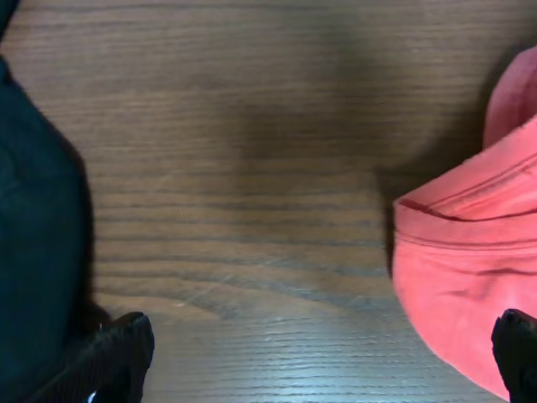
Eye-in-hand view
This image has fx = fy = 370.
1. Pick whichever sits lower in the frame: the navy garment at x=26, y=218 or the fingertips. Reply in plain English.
In the frame, the fingertips appear lower than the navy garment at x=26, y=218.
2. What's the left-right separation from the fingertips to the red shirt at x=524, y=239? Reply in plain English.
From here, 10.5 centimeters right.
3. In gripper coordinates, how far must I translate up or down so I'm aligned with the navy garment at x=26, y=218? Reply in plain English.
Move the gripper 2.8 centimeters down.
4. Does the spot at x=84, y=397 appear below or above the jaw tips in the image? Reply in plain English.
The spot at x=84, y=397 appears below the jaw tips in the image.
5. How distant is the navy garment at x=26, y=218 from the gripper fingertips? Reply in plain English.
About 20.6 centimeters from the navy garment at x=26, y=218.
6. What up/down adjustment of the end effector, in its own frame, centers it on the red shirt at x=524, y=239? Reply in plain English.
You'd move 2.8 centimeters down.
